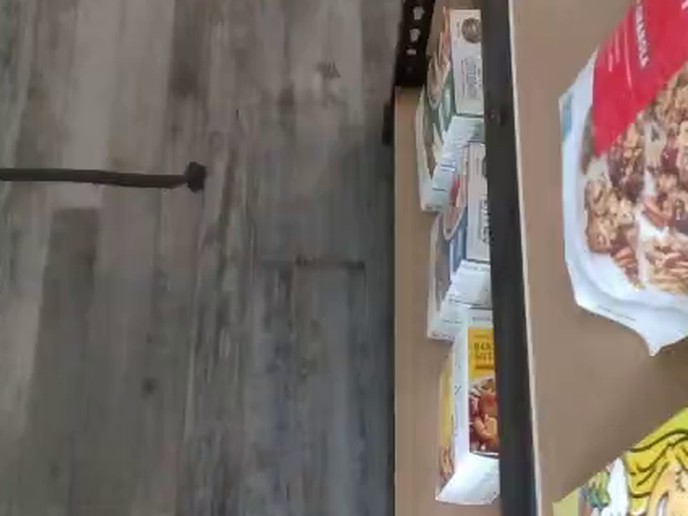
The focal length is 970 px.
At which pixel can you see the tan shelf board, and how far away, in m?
(586, 374), 0.354 m

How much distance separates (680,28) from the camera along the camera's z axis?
0.299 m

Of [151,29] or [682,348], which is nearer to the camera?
[682,348]

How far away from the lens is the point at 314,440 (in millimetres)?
1068

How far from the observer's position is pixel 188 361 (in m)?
1.107

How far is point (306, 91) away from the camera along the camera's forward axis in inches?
50.20

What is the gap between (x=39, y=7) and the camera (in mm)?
1324

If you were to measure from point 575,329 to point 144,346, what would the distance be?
0.817m

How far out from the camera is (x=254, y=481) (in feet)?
3.436

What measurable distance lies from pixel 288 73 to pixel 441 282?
1.454ft

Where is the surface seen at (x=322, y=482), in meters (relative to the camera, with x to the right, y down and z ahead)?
(-0.023, 0.243, 1.048)

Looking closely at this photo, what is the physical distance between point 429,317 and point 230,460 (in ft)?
0.871

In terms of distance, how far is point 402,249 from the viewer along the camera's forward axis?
1096 millimetres

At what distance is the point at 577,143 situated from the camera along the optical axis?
1.187ft

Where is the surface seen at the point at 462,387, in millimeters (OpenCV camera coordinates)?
(103, 113, 844)

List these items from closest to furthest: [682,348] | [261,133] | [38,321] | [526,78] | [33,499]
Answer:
[682,348]
[526,78]
[33,499]
[38,321]
[261,133]

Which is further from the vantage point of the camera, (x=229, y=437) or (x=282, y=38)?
(x=282, y=38)

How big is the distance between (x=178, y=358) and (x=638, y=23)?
2.800 ft
